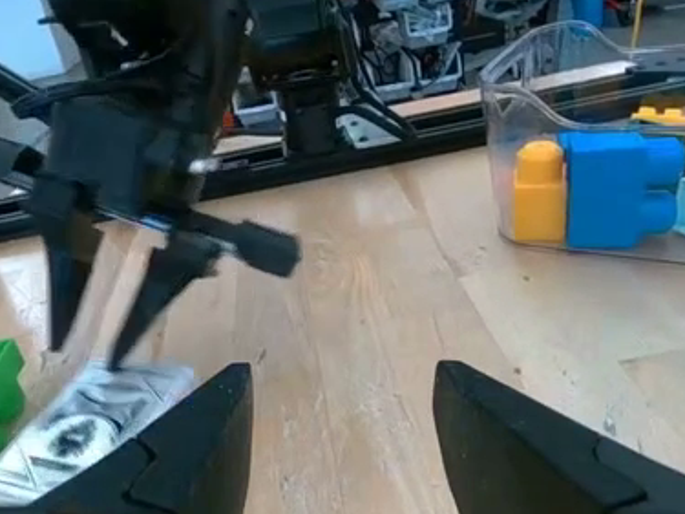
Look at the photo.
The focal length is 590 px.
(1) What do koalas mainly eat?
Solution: Koalas mainly eat eucalyptus leaves.
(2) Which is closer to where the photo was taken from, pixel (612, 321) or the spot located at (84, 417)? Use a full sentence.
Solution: When pixel (612, 321) and the spot located at (84, 417) are compared by distance to the camera, the closer is the spot located at (84, 417).
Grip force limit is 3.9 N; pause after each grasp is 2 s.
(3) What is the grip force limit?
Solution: 3.9 N
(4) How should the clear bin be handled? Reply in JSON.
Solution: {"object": "clear plastic bin", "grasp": "pinch the rim", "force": "gentle", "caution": "keep it upright so the contents stay inside"}
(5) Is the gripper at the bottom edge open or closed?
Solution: The gripper is open, with a wide gap between its two black fingers.
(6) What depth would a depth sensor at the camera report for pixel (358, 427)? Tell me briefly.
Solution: Looking through the camera, pixel (358, 427) is about 273 millimetres away.
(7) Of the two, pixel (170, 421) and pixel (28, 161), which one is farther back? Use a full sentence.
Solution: Seen from the camera, of pixel (170, 421) and pixel (28, 161) the further one is pixel (28, 161).
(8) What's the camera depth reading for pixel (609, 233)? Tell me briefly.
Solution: Pixel (609, 233) has a depth from the camera of 367 millimetres.
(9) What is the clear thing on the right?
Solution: A transparent plastic bin
